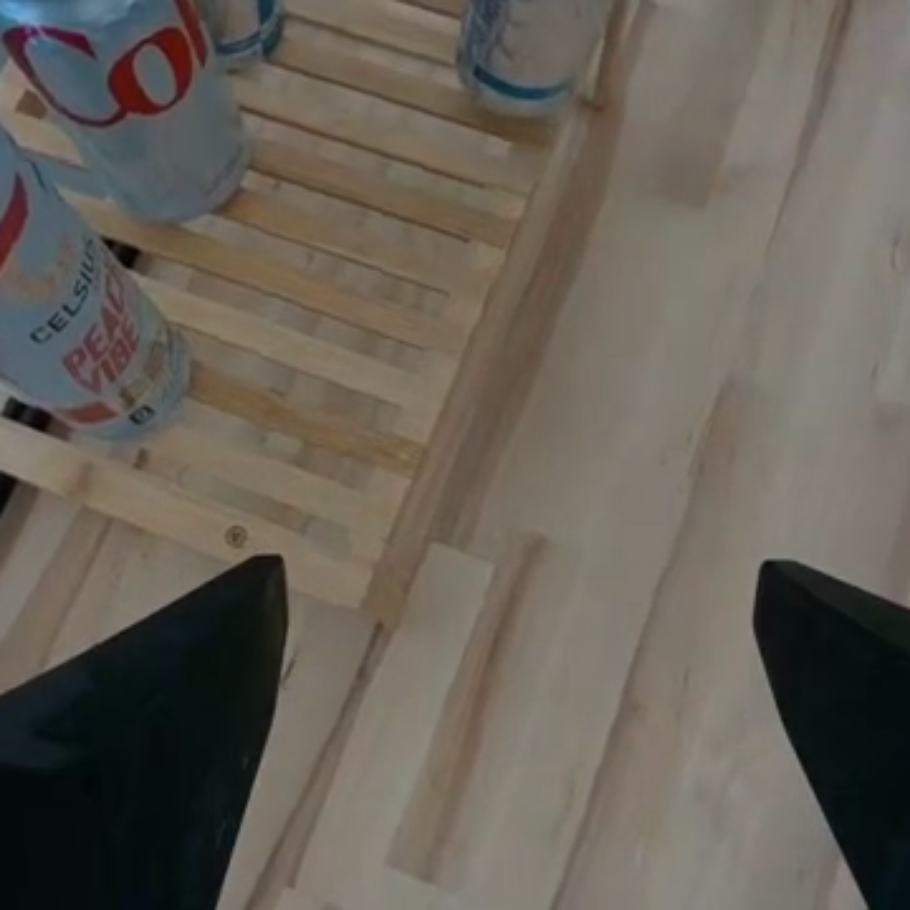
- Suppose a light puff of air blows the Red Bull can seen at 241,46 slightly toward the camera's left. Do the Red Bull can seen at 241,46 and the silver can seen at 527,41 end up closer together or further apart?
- further apart
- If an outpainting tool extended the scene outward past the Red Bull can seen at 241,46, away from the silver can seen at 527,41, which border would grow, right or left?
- left
